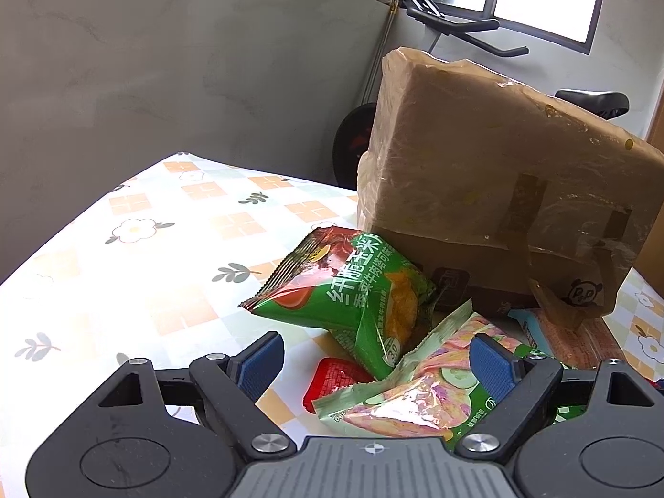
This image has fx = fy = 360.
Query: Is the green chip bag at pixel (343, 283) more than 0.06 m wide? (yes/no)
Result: Yes
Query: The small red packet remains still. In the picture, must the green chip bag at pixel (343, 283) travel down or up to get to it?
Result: Down
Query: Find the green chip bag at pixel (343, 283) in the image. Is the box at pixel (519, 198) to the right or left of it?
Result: Right
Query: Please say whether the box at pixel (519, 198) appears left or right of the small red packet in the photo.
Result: Right
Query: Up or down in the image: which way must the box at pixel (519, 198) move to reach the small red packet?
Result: Down
